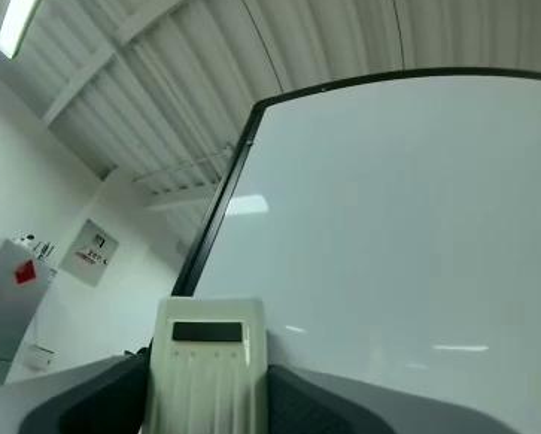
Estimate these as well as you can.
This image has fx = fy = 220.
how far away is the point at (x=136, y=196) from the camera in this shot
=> 2.32 m
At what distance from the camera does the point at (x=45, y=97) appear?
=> 1.34 m
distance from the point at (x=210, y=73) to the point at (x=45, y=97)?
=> 1.63 m
